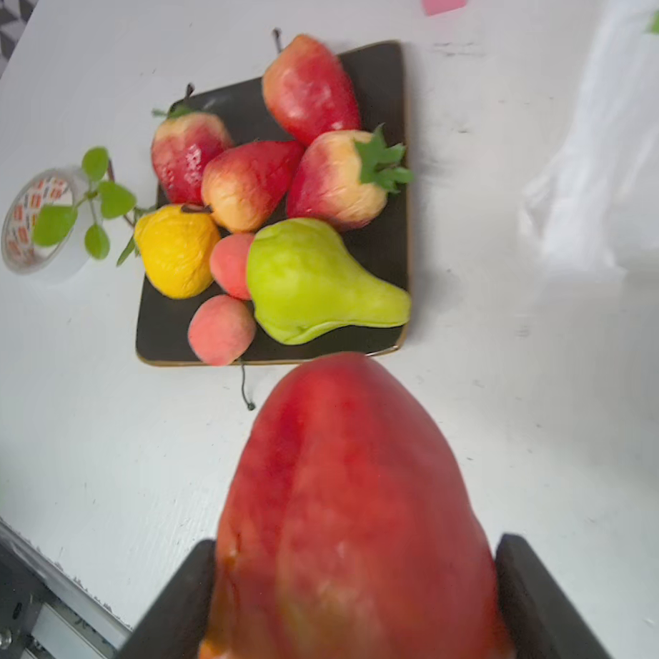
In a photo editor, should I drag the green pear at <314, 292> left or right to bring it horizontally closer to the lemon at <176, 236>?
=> Left
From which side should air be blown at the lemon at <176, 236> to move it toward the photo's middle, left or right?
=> Left
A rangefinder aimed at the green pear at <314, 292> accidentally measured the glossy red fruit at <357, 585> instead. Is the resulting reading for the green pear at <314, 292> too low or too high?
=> Too low
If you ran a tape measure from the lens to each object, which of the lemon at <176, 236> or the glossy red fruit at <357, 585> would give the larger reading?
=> The lemon
